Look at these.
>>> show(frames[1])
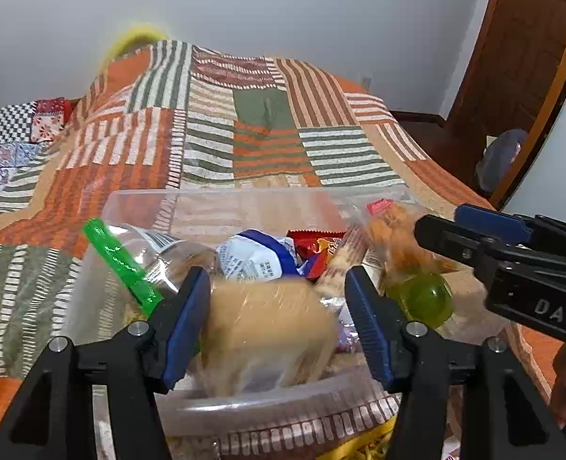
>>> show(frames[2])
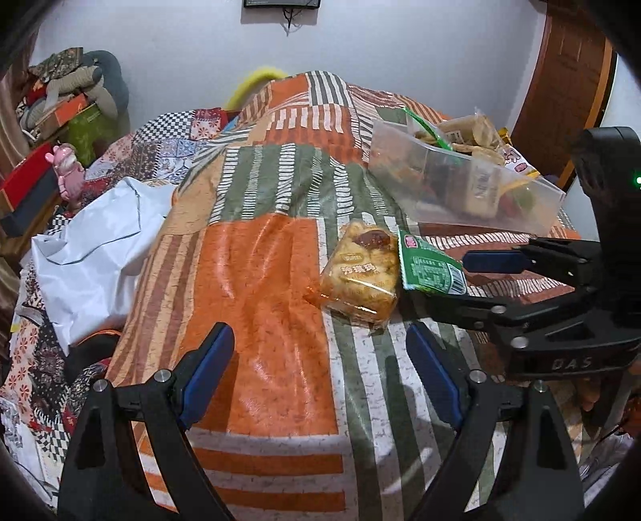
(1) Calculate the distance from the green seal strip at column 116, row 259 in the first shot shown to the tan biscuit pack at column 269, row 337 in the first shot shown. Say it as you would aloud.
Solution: eight centimetres
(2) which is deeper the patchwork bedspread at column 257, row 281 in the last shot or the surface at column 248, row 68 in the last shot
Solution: the surface at column 248, row 68 in the last shot
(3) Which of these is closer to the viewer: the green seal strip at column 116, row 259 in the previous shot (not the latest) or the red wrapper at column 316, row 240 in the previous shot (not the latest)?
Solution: the green seal strip
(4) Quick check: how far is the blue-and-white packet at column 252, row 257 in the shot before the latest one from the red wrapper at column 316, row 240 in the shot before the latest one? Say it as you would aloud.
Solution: seven centimetres
